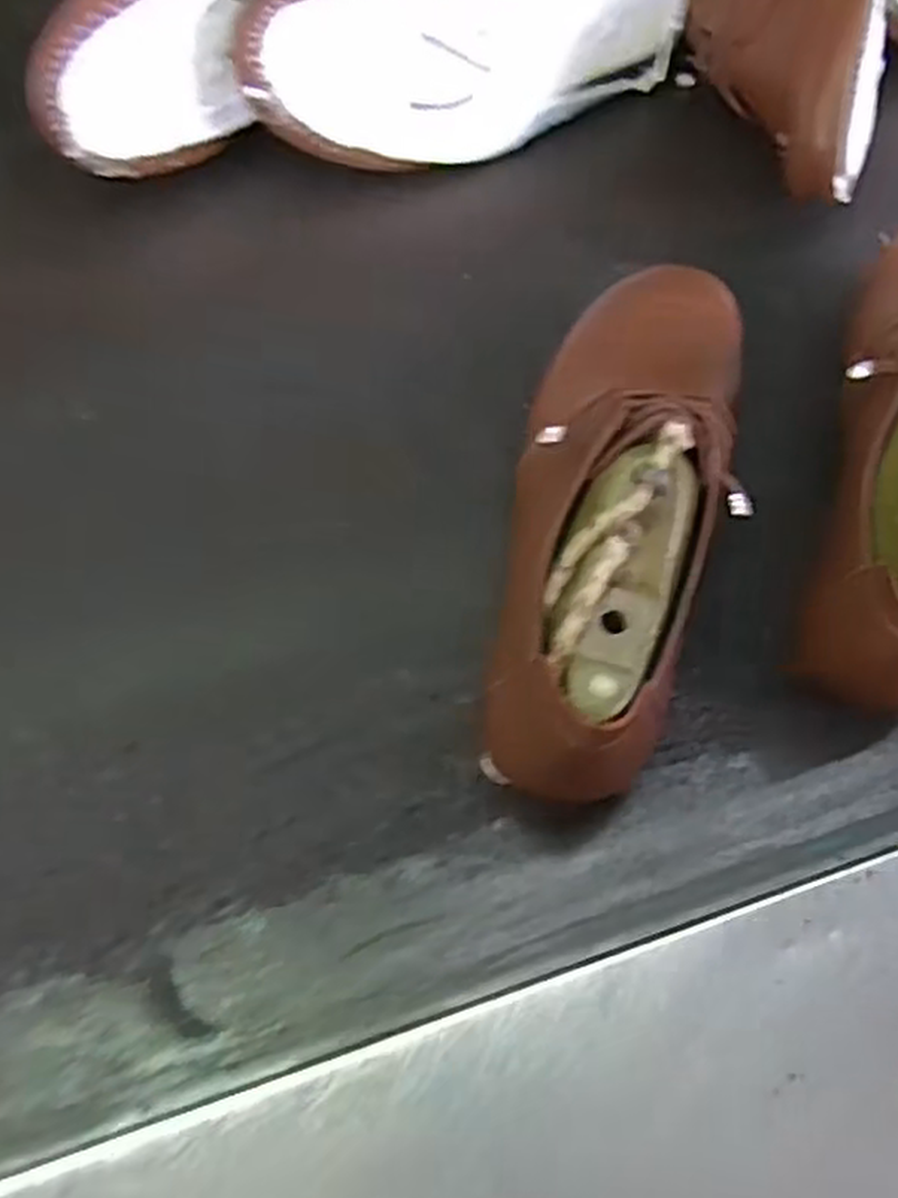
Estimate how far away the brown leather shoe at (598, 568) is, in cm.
37.1
